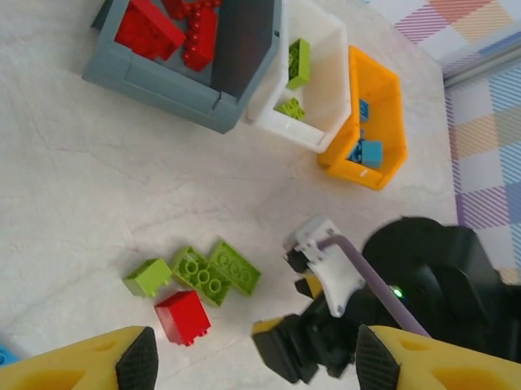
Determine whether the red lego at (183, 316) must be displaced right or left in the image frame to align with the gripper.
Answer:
Right
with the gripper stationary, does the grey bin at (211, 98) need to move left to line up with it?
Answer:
No
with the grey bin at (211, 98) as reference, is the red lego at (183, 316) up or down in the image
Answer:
Down
